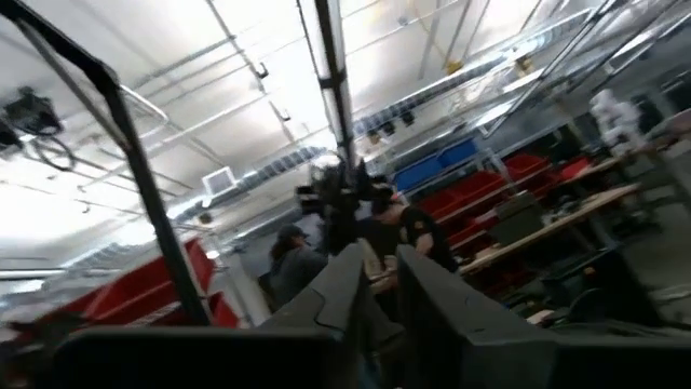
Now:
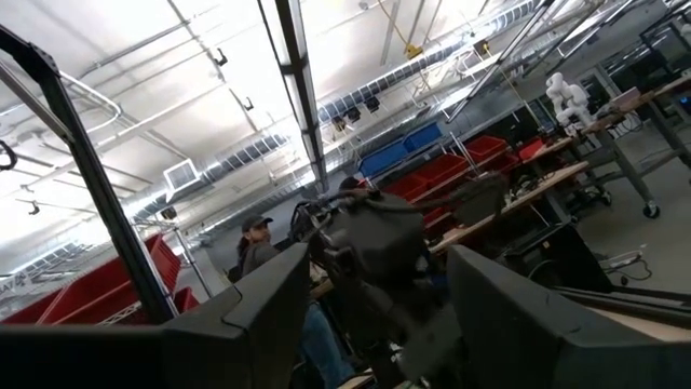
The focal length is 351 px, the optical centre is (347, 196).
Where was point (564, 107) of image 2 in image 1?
[611, 126]
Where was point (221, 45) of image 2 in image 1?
[264, 59]
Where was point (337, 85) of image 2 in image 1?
[373, 99]
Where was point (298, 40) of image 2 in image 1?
[338, 55]
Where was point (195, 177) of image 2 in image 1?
[233, 184]
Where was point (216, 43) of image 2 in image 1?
[259, 57]
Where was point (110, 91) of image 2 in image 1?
[160, 101]
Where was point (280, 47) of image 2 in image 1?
[320, 61]
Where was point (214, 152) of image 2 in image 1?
[251, 161]
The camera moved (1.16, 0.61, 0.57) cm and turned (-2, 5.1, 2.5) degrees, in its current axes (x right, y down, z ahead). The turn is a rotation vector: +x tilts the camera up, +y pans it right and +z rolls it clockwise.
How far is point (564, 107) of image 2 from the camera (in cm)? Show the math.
In image 1: (611, 126)
Lens distortion: small
Corrected for the turn = (611, 126) rotated by (2, -5.1, -2.5) degrees = (564, 107)
Shift in x = 564 - 564 = 0 px, too small to triangulate
Estimated depth ≈ 338.9 cm
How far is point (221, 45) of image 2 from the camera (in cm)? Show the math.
In image 1: (264, 59)
Lens distortion: small
Corrected for the turn = (264, 59) rotated by (2, -5.1, -2.5) degrees = (222, 45)
Shift in x = 222 - 221 = 1 px, too small to triangulate
Estimated depth ≈ 301.4 cm
